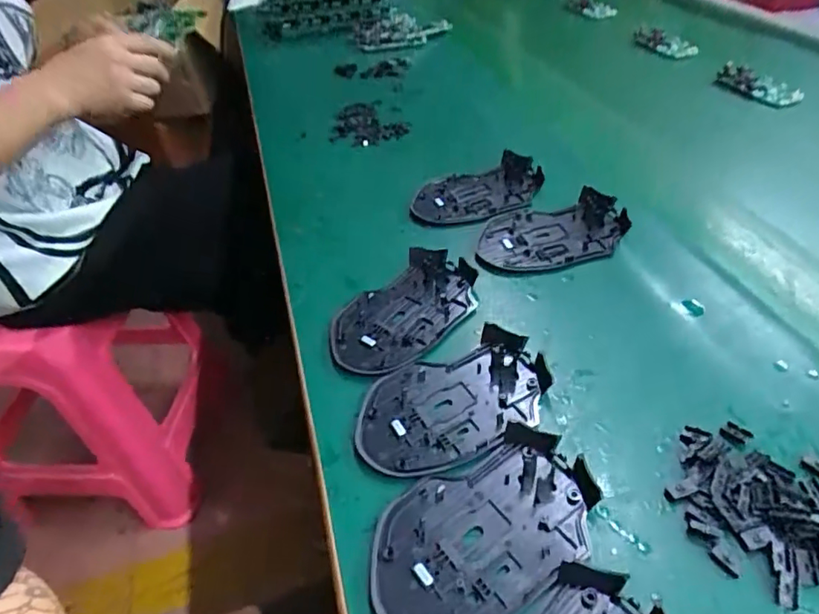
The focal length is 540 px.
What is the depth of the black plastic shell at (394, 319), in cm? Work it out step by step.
Endpoints: (342, 369), (465, 259)
Physical span ≈ 11.5 cm
Span in pixels = √((465 - 342)² + (369 - 259)²) = 165 px
Distance from the camera = focal length · physical span / span in pixels = 540 · 11.5 / 165 = 37.6 cm
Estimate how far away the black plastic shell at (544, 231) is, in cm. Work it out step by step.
Endpoints: (477, 262), (626, 211)
Physical span ≈ 12.0 cm
Span in pixels = √((626 - 477)² + (262 - 211)²) = 157 px
Distance from the camera = focal length · physical span / span in pixels = 540 · 12.0 / 157 = 41.3 cm
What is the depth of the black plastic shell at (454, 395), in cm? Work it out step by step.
Endpoints: (357, 456), (544, 357)
Physical span ≈ 12.3 cm
Span in pixels = √((544 - 357)² + (456 - 357)²) = 212 px
Distance from the camera = focal length · physical span / span in pixels = 540 · 12.3 / 212 = 31.3 cm
